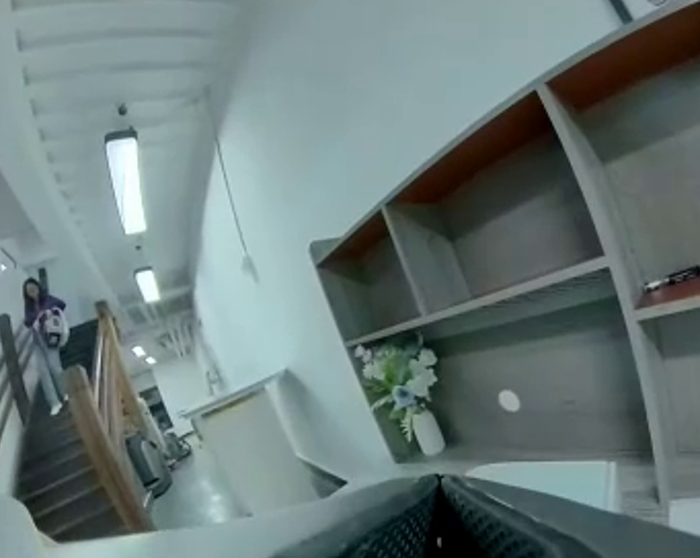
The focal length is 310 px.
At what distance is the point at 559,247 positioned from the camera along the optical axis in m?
0.399

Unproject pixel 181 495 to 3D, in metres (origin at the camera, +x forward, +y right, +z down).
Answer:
(2.821, -1.942, 2.155)

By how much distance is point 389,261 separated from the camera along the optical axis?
0.748 meters

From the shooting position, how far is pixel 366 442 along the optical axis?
1.111 meters

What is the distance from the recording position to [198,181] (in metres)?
2.577

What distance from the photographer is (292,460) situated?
1.219m

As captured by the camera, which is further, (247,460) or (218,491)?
(218,491)

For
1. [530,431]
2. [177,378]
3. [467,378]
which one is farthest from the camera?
[177,378]

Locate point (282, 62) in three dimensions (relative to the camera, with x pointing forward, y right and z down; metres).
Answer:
(1.054, -0.276, -0.764)

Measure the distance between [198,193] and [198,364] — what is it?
354.7 centimetres

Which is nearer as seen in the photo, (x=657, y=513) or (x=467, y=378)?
(x=657, y=513)

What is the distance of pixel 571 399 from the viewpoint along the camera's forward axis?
0.410 meters

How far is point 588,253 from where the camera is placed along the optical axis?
361mm

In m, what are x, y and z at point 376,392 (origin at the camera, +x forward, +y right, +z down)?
(0.695, 0.054, 0.264)

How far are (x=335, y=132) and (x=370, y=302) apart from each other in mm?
470

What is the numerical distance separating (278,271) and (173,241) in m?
2.836

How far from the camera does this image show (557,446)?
0.441 metres

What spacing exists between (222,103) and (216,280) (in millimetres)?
1431

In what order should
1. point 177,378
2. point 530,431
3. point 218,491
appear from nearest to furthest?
point 530,431 → point 218,491 → point 177,378

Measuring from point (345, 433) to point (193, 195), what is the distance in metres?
2.526

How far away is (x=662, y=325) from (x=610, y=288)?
0.092 m

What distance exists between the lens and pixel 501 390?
1.763ft

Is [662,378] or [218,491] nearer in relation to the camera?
[662,378]
